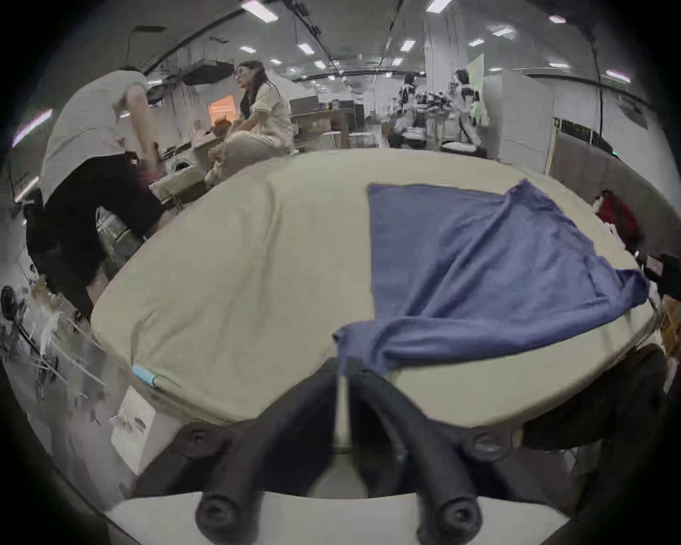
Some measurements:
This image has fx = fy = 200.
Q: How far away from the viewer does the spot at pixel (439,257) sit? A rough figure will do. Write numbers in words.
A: nine inches
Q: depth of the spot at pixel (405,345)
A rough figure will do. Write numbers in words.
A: six inches
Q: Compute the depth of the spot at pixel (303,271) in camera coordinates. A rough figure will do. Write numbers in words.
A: ten inches
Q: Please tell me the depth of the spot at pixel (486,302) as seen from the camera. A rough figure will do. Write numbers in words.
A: seven inches
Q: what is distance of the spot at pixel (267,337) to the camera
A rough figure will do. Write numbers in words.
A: eight inches
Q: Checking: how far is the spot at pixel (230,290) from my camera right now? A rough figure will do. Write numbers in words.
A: ten inches
